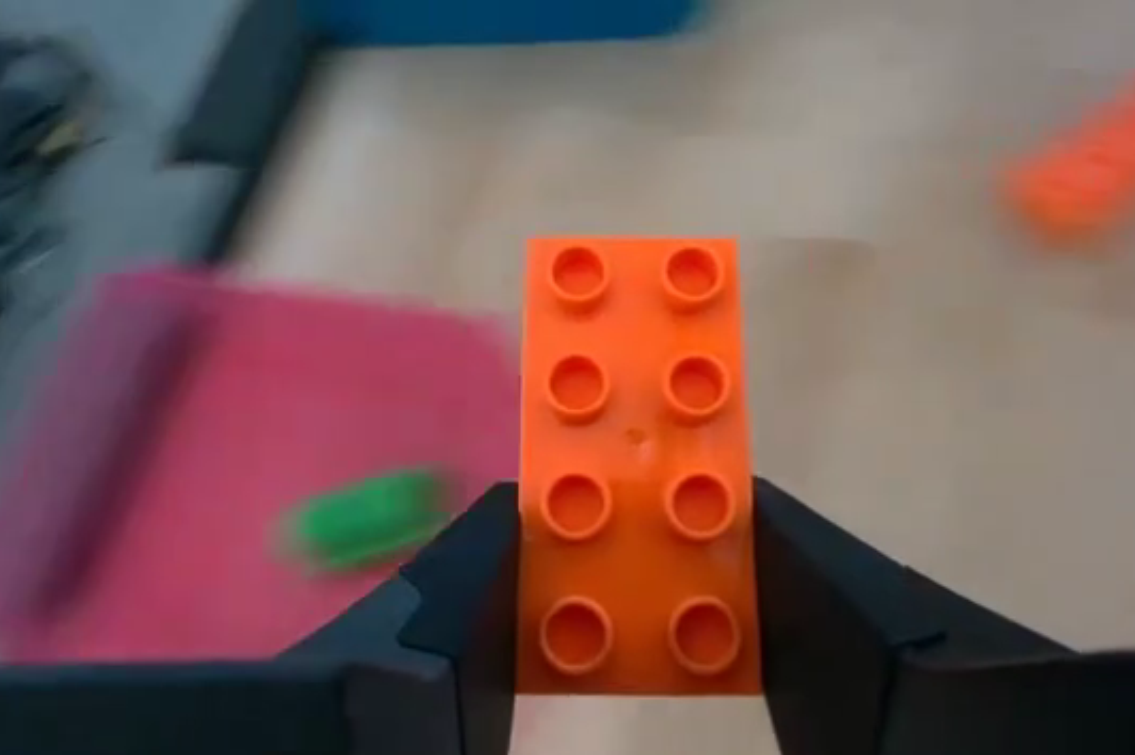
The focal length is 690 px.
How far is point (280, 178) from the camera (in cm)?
42.5
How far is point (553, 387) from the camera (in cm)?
9.6
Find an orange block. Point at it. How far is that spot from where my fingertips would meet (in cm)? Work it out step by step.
Where the fingertips would meet: at (639, 511), depth ≈ 11.0 cm
Orange block: at (638, 625), depth ≈ 8.6 cm
Forward = object depth - fingertip depth = 8.6 - 11.0 = -2.4 cm
Right of the fingertips ≈ -0.2 cm
Down from the fingertips ≈ 1.0 cm
Distance = √(forward² + right² + down²) = √((-2.4)² + (-0.2)² + 1.0²) = 2.6 cm
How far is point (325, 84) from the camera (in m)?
0.444
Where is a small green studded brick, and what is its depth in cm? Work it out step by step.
Position in the image: (368, 521)
Opposite edges: (292, 546), (440, 497)
Size in the image = √((440 - 292)² + (546 - 497)²) = 156 px
Physical size ≈ 7.0 cm
Depth = focal length · physical size / size in the image = 690 · 7.0 / 156 = 31.0 cm
